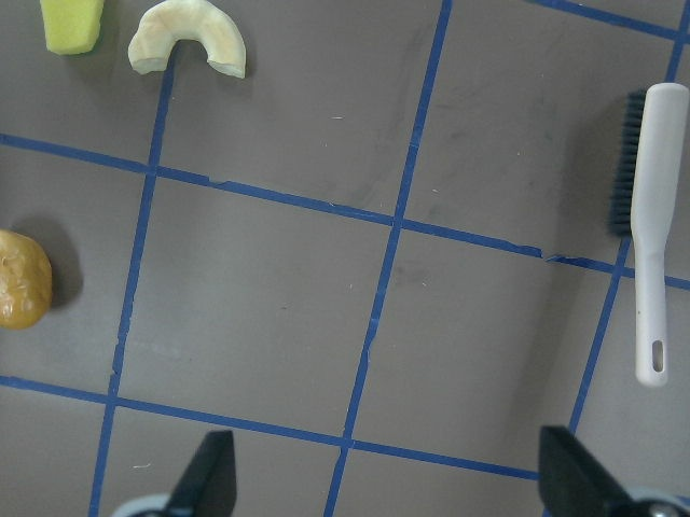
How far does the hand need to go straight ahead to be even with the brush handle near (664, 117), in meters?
Close to 0.307 m.
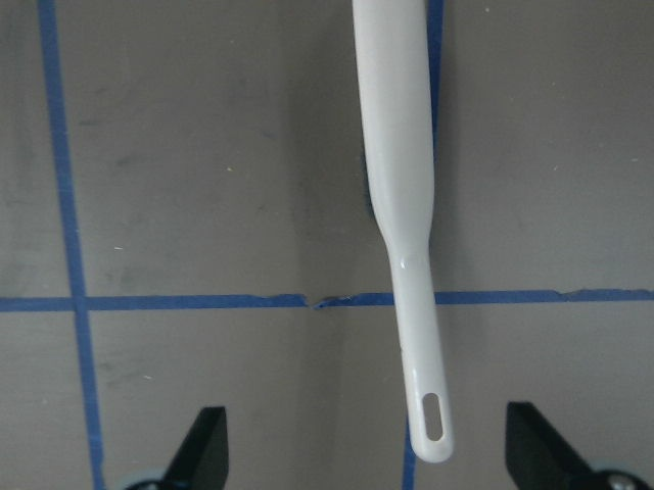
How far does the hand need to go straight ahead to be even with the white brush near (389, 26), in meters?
Close to 0.109 m.
